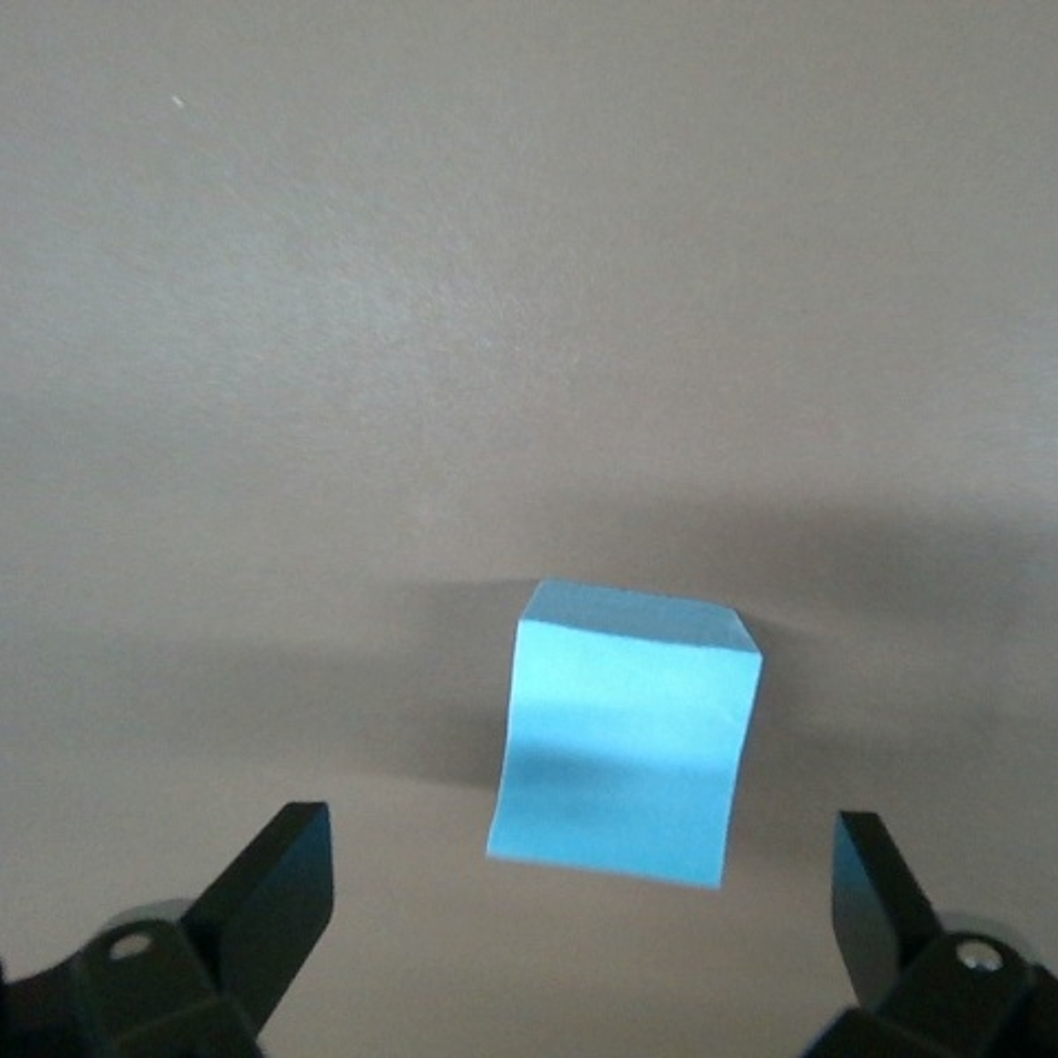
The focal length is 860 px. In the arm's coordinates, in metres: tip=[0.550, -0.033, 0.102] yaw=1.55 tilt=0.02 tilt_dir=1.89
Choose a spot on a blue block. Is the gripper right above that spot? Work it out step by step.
Blue block: at (633, 682)
Going straight down, the gripper lands at: (592, 768)
Gap right in the image ≈ 0.012 m
Gap up in the image ≈ 0.021 m
Image right, in the arm's axes = (cos(yaw), sin(yaw)) = (cos(1.55), sin(1.55)) = (0.021, 1.000)
Image up, in the arm's axes = (-sin(yaw), cos(yaw)) = (-1.000, 0.021)
Move = gap right × image right + gap up × image up = 0.012 × (0.021, 1.000) + 0.021 × (-1.000, 0.021) = (-0.021, 0.012) m
Target = tip + move = (0.550, -0.033) + (-0.021, 0.012) = (0.529, -0.021) m
Distance to move = √((-0.021)² + 0.012²) = 0.024 m
Lined up (within 0.02 m)? 0.024 ≥ 0.02, so no
